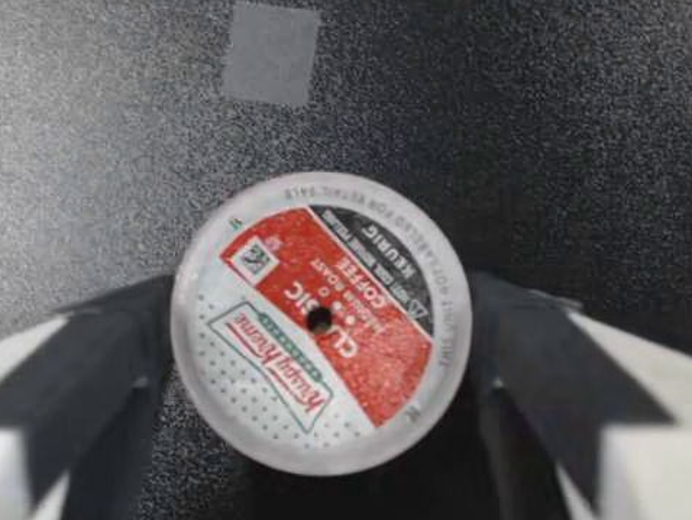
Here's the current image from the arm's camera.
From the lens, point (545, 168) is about 194 millimeters away.
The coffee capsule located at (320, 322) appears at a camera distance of 143 millimeters.
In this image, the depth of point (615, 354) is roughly 87 millimeters.
